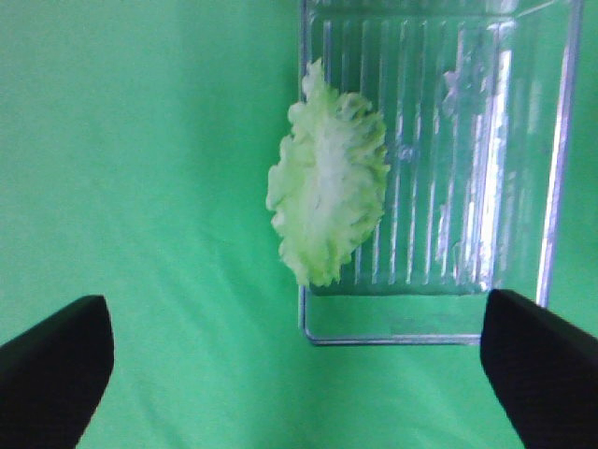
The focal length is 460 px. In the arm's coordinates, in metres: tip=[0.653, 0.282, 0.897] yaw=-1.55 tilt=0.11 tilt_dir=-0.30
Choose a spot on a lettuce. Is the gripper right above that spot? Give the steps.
Lettuce: pixel (327, 182)
Going straight down, the gripper lands at: (287, 230)
Error right in the picture ~ 0.024 m
Error up in the picture ~ 0.008 m
Picture right, in the arm's axes = (cos(yaw), sin(yaw)) = (cos(-1.55), sin(-1.55)) = (0.021, -1.000)
Picture up, in the arm's axes = (-sin(yaw), cos(yaw)) = (1.000, 0.021)
Move = error right * picture right + error up * picture up = 0.024 * (0.021, -1.000) + 0.008 * (1.000, 0.021) = (0.009, -0.024) m
Target = tip + move = (0.653, 0.282) + (0.009, -0.024) = (0.662, 0.258) m
Length of the move = sqrt(0.009**2 + (-0.024)**2) = 0.026 m
Lined up (within 0.02 m)? 0.026 >= 0.02, so no
